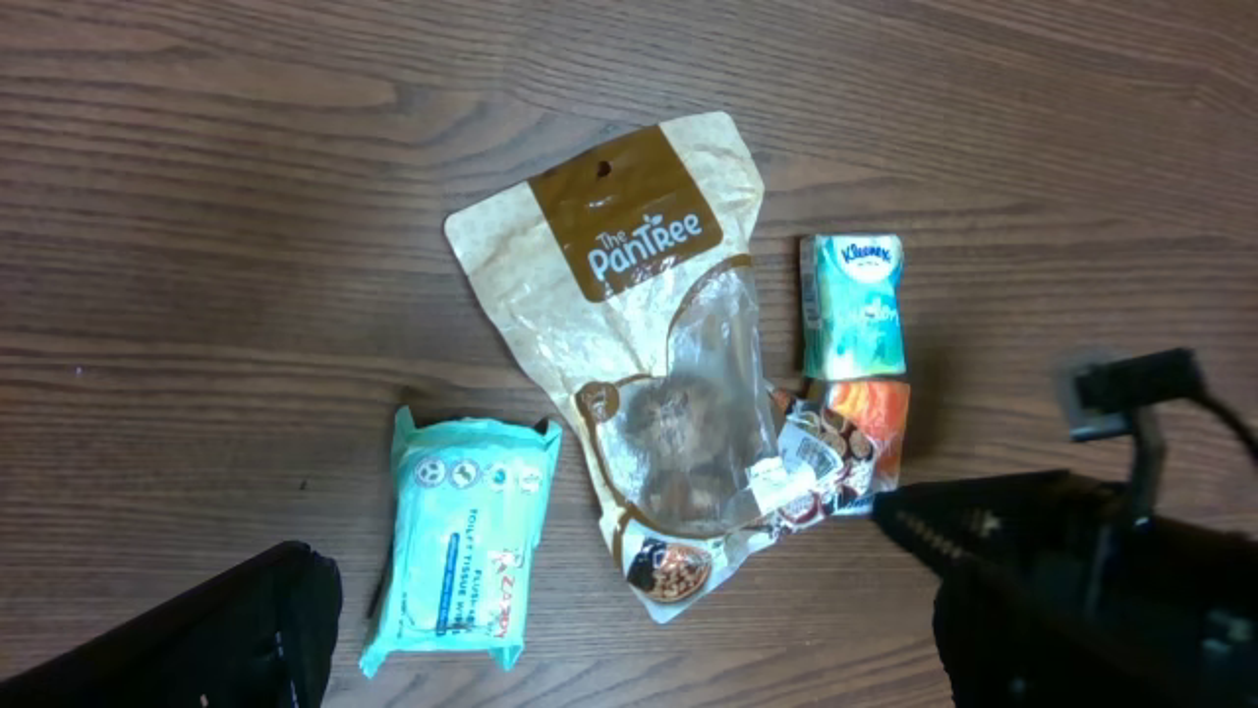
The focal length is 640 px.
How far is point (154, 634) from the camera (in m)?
0.065
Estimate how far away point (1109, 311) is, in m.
0.418
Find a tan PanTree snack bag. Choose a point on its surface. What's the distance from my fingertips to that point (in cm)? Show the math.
Where the fingertips would meet: at (625, 581), depth ≈ 9.5 cm
Tan PanTree snack bag: at (600, 252), depth ≈ 28.5 cm
Ahead = object depth − fingertip depth = 28.5 − 9.5 = 19.0 cm
Right of the fingertips ≈ -1.3 cm
Down from the fingertips ≈ -8.0 cm
Distance = √(ahead² + right² + down²) = √(19.0² + (-1.3)² + (-8.0)²) = 20.7 cm
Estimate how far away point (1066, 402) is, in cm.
28.0
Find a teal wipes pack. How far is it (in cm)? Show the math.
Position in the image: (474, 465)
Edge pixels: (446, 649), (479, 419)
Apparent size = √((479 − 446)² + (649 − 419)²) = 232 px
Actual size ≈ 10.8 cm
Depth = focal length × actual size / apparent size = 640 × 10.8 / 232 = 29.8 cm
